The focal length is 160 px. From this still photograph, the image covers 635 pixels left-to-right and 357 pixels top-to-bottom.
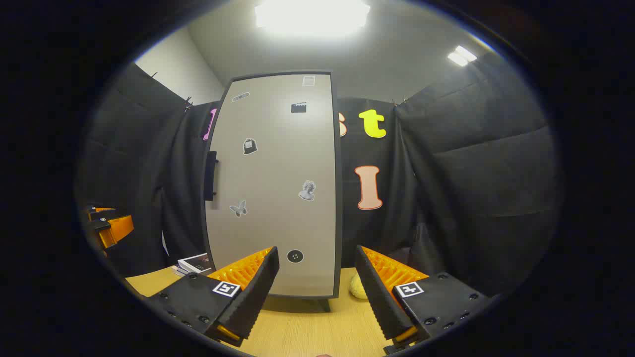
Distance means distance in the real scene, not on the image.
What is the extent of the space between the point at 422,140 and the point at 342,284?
848mm

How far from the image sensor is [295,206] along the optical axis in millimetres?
373

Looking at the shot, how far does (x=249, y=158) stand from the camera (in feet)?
1.269

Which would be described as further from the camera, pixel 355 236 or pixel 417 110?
pixel 355 236

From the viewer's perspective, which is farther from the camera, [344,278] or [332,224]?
[344,278]

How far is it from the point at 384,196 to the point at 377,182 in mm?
112

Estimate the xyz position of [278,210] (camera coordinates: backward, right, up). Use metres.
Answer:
(-0.371, -0.097, -0.079)

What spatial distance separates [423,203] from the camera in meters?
0.631

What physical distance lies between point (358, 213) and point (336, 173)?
751mm

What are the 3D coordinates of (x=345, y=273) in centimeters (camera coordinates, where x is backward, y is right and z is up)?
(-61.0, 12.7, -48.2)

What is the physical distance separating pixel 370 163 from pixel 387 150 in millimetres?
158

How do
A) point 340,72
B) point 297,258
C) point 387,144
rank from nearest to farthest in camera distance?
1. point 297,258
2. point 387,144
3. point 340,72

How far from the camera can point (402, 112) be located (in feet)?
2.641

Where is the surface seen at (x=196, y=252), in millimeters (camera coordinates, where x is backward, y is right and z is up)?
(-784, -881, -580)

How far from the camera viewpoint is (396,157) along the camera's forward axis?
2.772 feet

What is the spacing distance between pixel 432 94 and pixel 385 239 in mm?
1032

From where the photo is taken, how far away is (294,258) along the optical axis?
357 mm

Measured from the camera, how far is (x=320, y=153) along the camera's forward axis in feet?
1.275

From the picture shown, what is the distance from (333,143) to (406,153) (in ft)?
1.958

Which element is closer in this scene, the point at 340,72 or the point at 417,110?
the point at 417,110

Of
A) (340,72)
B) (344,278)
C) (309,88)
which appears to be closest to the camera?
(309,88)

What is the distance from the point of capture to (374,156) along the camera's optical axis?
103.8 cm

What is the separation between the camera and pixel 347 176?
108.4cm
